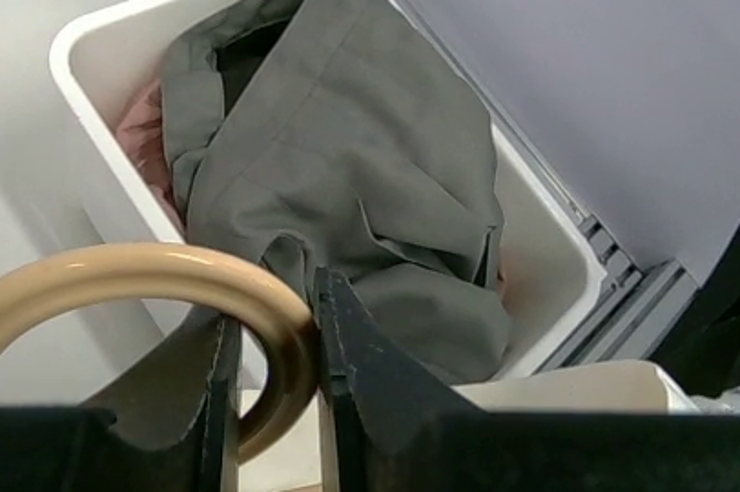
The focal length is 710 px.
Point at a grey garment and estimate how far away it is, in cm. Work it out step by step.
Location: (350, 163)
Opposite edges: (205, 20), (501, 362)
Size in pixels = √((501 − 205)² + (362 − 20)²) = 452 px
Physical size ≈ 32.1 cm
Depth = focal length × physical size ÷ size in pixels = 710 × 32.1 ÷ 452 = 50.4 cm
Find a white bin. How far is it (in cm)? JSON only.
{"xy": [106, 53], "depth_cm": 47.0}
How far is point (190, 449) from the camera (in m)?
0.06
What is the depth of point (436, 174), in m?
0.47
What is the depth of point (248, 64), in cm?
51.5
